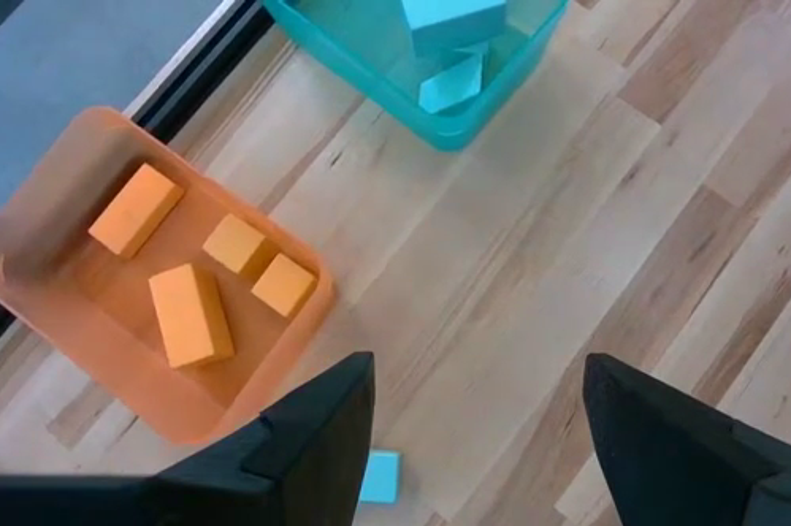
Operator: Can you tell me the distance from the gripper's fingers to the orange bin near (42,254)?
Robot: It's 0.354 meters.
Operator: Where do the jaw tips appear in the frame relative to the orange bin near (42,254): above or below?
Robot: In the frame, the jaw tips are below the orange bin near (42,254).
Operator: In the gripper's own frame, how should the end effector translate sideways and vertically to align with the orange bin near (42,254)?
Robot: Move 0.272 meters to the left and 0.036 meters down.
